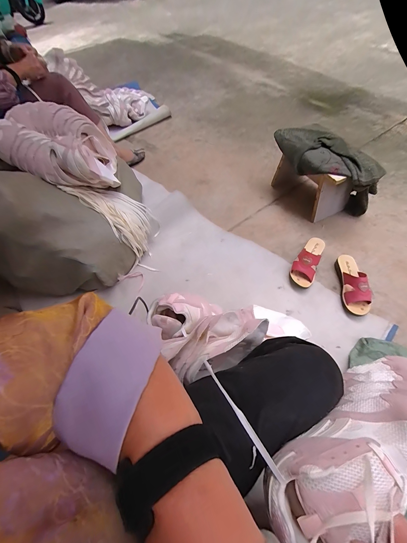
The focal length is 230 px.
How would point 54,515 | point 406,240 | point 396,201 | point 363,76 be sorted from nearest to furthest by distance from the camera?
point 54,515 → point 406,240 → point 396,201 → point 363,76

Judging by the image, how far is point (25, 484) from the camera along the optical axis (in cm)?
12.8

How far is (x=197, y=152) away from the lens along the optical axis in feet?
4.399

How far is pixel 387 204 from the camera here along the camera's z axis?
1.007m

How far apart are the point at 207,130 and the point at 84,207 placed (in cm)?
99.4

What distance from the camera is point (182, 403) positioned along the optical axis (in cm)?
16.3

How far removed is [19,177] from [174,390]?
35.42 inches

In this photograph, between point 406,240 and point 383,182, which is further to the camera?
point 383,182

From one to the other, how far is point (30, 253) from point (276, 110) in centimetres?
153.5

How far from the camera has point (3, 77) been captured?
2.575ft

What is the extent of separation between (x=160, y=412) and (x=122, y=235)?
77.7 centimetres

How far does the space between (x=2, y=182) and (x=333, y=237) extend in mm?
1164

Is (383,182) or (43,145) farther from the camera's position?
(383,182)

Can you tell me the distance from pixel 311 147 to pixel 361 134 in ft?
2.401

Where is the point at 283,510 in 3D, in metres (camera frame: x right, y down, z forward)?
(0.088, 0.263, 0.256)

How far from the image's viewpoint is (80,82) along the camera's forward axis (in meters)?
1.055

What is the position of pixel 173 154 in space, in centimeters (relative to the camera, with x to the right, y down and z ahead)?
(-17.0, -66.5, 131.0)

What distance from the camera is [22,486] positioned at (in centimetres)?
12.7

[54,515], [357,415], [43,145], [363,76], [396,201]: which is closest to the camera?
[54,515]

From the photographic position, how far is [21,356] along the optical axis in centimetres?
15.6

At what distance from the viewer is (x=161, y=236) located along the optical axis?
1.005 metres

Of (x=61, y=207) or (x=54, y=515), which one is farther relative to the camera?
(x=61, y=207)

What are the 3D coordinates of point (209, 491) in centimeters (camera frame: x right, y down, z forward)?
(0.3, 11.9, 12.6)
